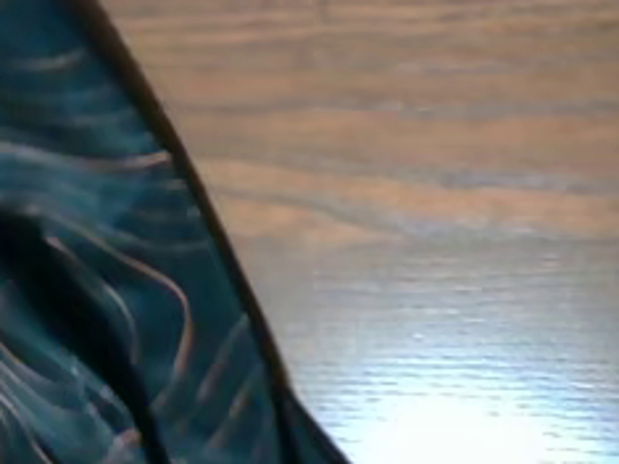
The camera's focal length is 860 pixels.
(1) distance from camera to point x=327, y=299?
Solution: 34.8 cm
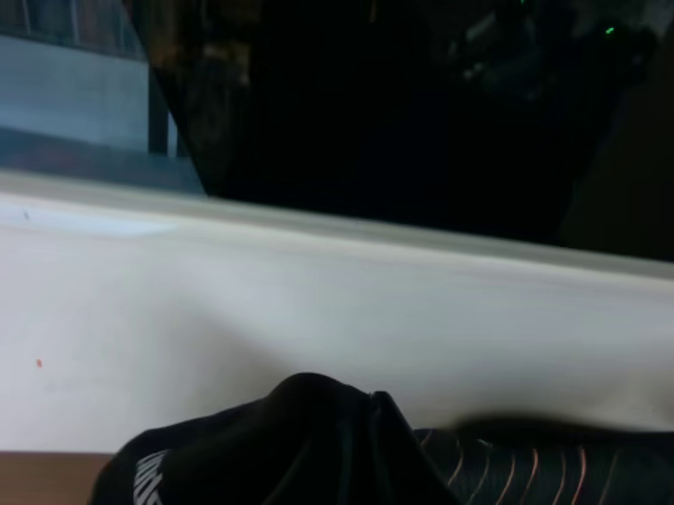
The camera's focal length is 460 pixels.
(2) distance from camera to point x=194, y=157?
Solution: 46.1 cm
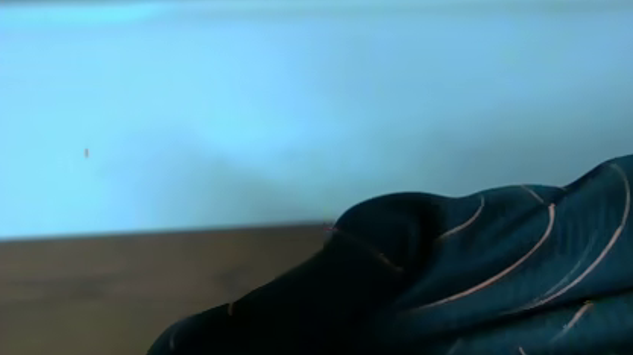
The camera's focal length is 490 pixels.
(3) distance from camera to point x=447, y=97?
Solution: 65.0 cm
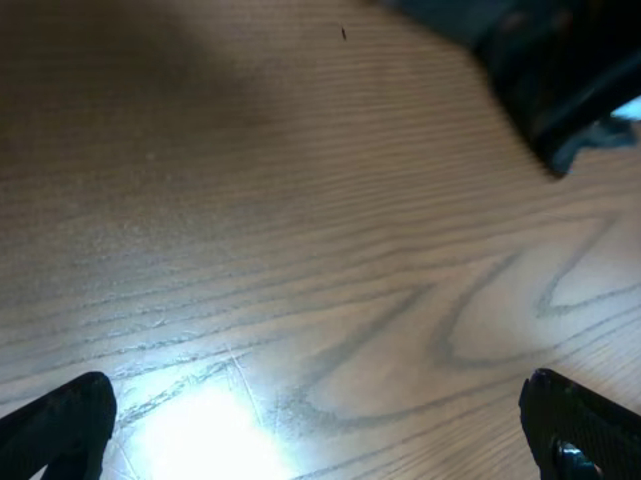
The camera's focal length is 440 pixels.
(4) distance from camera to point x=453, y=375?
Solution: 27.1 cm
